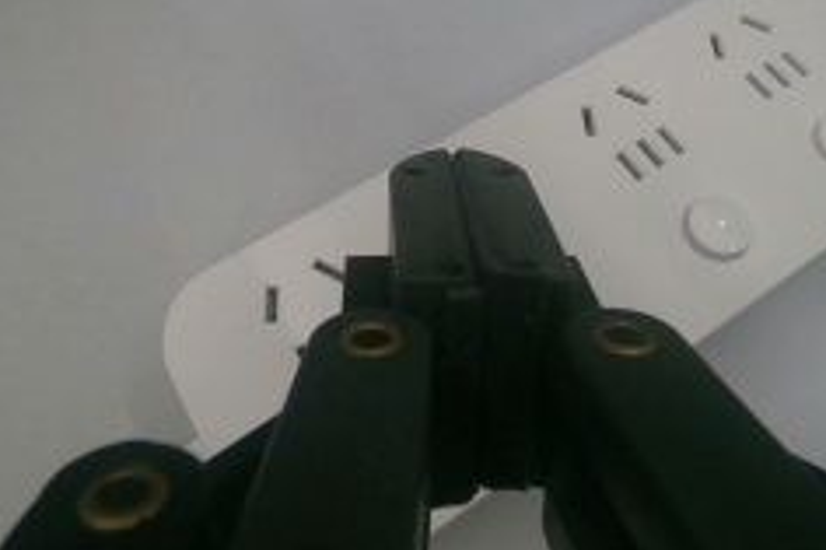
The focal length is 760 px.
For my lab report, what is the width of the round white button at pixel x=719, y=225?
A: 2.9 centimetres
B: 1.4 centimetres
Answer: B
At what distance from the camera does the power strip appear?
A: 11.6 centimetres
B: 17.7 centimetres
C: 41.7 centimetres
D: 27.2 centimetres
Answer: B
